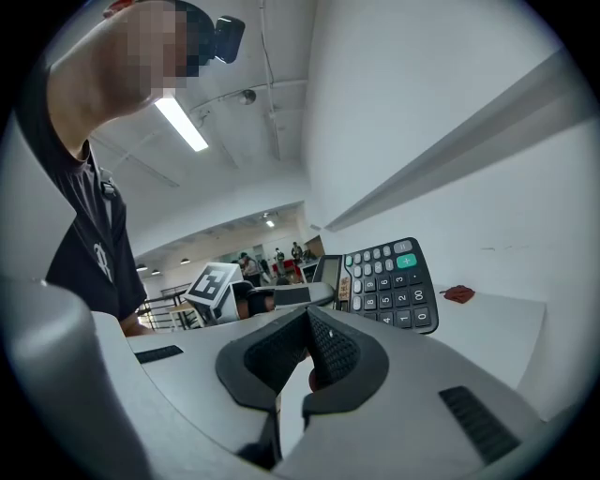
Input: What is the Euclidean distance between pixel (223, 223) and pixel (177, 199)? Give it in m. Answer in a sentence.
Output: In the real scene, pixel (223, 223) and pixel (177, 199) are separated by 1.13 m, point to point.
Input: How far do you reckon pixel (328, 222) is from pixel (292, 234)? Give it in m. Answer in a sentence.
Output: Pixel (292, 234) lies at a distance from pixel (328, 222) of about 2.98 m.
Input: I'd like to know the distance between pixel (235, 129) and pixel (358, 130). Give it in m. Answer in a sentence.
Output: Going straight from pixel (235, 129) to pixel (358, 130) covers 1.74 m.
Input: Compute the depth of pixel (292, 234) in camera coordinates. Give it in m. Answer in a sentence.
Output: From the lens, pixel (292, 234) is about 4.92 m away.
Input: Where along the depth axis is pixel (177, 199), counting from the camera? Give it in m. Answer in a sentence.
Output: The range from the camera to pixel (177, 199) is 2.19 m.
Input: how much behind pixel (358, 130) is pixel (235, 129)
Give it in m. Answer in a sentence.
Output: The difference in camera distance, pixel (235, 129) minus pixel (358, 130), is 0.84 m.
